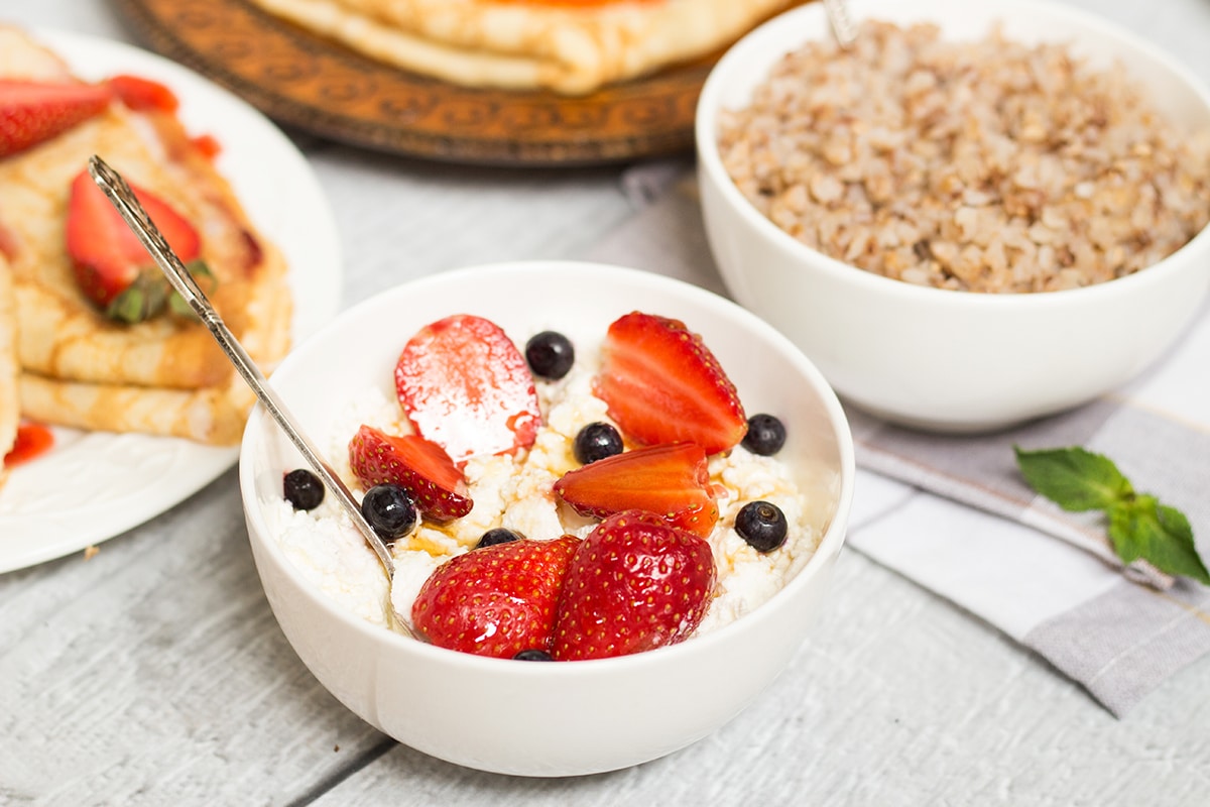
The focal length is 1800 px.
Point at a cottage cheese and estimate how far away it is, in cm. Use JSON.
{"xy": [530, 510], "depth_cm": 39.3}
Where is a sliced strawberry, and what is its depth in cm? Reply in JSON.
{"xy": [495, 598], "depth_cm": 35.9}
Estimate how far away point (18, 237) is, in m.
0.482
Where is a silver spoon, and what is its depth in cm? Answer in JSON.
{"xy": [234, 355], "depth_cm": 38.6}
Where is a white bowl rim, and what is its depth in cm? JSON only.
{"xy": [582, 666], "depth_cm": 34.2}
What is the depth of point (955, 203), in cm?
45.6
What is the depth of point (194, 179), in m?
0.510
